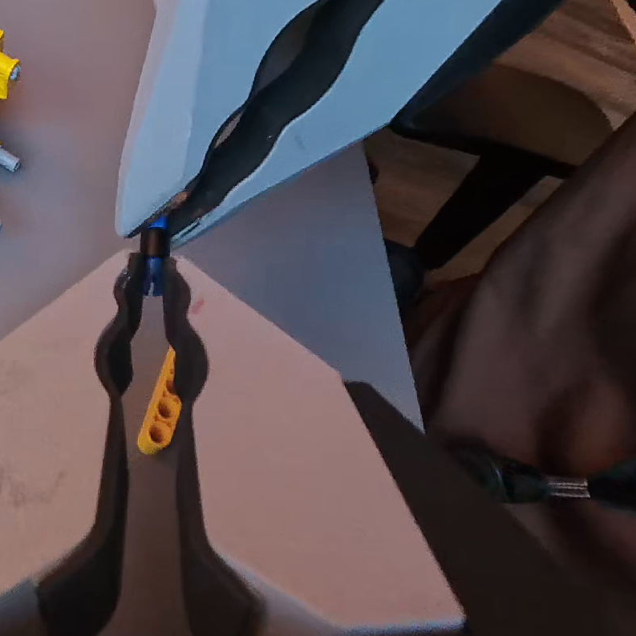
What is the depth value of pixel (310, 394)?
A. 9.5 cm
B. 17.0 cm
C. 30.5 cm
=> A.
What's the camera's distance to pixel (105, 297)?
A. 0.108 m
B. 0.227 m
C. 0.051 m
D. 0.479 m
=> A.
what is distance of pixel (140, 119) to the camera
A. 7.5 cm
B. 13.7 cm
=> B.
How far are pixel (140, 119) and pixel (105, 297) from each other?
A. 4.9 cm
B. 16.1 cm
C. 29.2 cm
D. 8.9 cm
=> A.
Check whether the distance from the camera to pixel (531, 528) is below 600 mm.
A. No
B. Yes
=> B.
